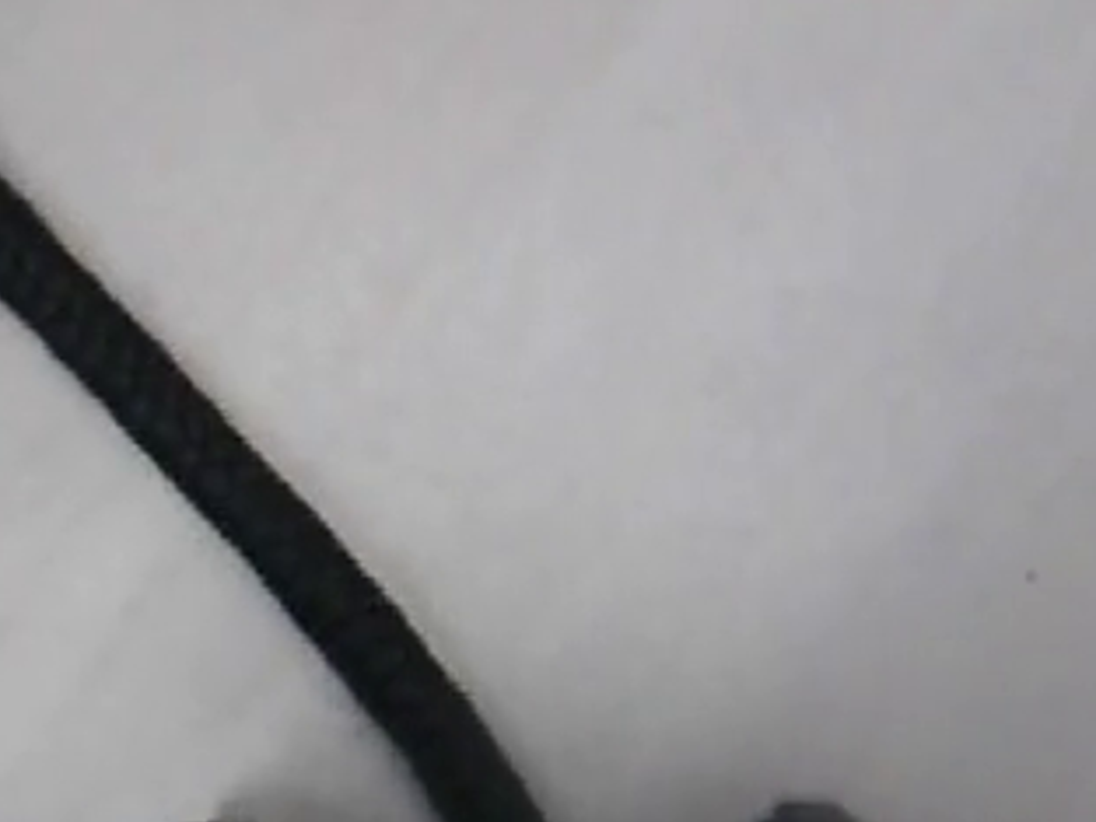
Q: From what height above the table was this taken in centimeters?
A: around 12.3 cm
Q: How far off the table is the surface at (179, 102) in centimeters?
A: around 0.0 cm
